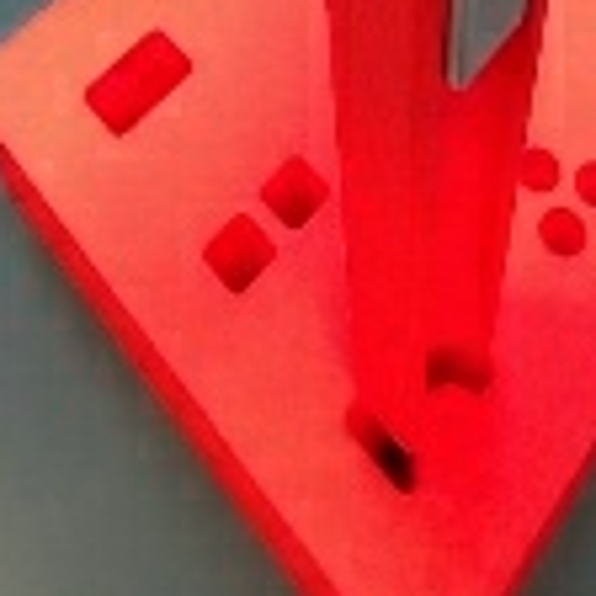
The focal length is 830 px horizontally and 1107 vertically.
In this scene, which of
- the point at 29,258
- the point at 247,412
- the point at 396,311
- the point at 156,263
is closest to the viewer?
the point at 396,311

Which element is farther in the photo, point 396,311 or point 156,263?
point 156,263

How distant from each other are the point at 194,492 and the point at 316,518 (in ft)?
0.230

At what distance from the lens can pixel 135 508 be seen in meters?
0.291

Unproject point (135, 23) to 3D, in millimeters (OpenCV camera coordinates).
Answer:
(-60, -77, 309)

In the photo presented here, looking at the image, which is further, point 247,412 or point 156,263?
point 156,263

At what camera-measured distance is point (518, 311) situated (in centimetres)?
25.3

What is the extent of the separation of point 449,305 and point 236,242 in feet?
0.292

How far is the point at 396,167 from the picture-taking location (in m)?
0.156

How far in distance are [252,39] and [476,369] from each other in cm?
12.7

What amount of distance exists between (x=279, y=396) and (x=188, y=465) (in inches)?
2.38

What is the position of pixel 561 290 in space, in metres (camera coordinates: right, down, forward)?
(0.082, -0.002, 0.254)

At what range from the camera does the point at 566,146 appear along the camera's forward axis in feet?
0.902

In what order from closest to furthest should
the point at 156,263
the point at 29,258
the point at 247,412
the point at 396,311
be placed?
1. the point at 396,311
2. the point at 247,412
3. the point at 156,263
4. the point at 29,258

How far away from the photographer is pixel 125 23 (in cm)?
31.0

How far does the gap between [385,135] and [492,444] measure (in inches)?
4.27

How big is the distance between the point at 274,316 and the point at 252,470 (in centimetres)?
3.7

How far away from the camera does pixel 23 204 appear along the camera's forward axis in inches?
12.97

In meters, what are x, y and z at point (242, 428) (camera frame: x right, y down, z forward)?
(-0.015, 0.027, 0.246)

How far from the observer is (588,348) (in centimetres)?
24.7

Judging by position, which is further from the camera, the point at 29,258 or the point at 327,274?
the point at 29,258

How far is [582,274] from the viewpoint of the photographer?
0.256 meters

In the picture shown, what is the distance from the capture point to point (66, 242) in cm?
29.2
